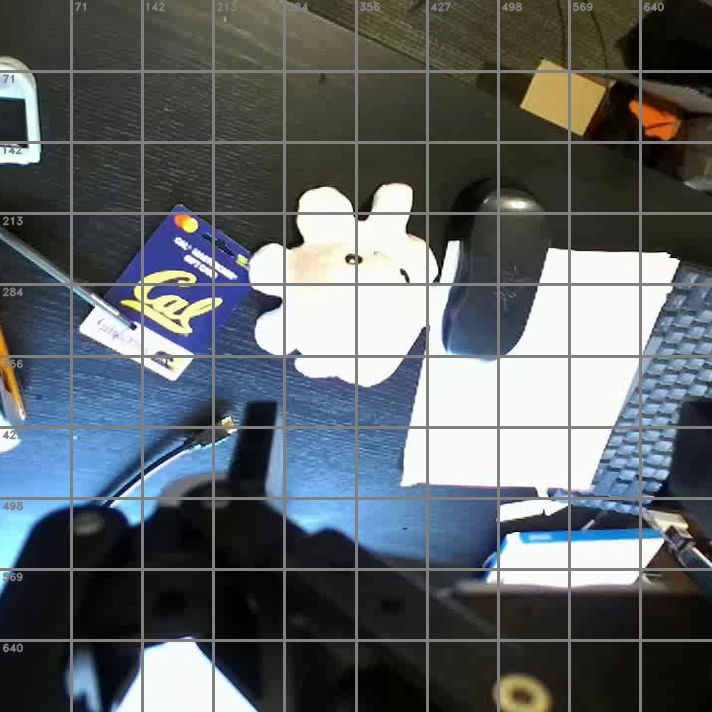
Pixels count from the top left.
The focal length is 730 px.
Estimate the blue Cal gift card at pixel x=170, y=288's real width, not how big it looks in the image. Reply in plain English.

It measures about 91 mm.

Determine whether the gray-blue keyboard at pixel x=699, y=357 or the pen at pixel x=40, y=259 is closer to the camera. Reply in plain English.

The pen is nearer.

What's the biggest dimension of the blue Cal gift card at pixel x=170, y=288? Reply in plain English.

Looks like 135 mm.

